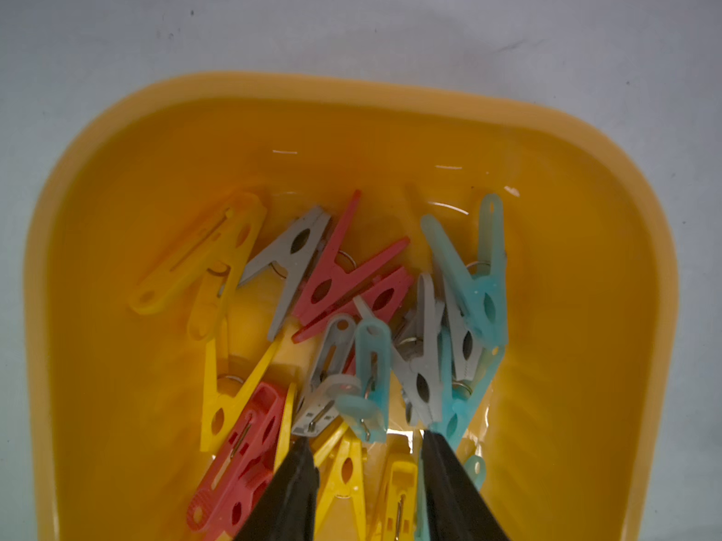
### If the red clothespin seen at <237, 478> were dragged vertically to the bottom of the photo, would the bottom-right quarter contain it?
No.

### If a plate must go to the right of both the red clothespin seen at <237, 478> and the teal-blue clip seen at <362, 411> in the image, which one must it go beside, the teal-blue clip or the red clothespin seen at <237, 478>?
The teal-blue clip.

